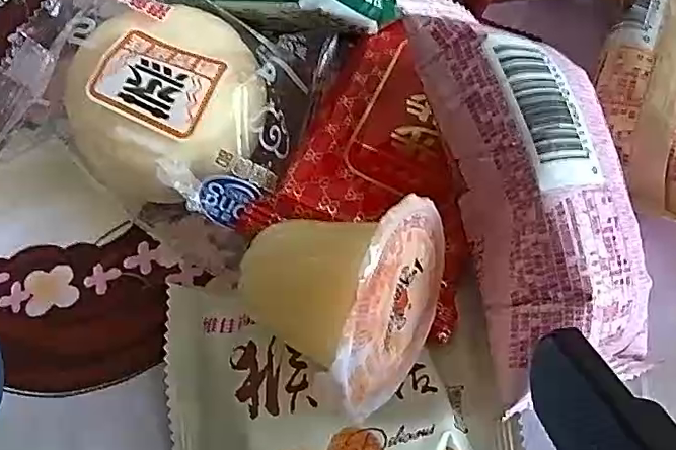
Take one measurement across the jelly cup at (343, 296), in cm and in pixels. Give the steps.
Actual size ≈ 4.3 cm
Opposite edges: (293, 348), (433, 204)
Size in the image = √((433 − 293)² + (348 − 204)²) = 201 px
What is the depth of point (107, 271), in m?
0.177
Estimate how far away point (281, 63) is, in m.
0.175
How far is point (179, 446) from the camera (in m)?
0.144
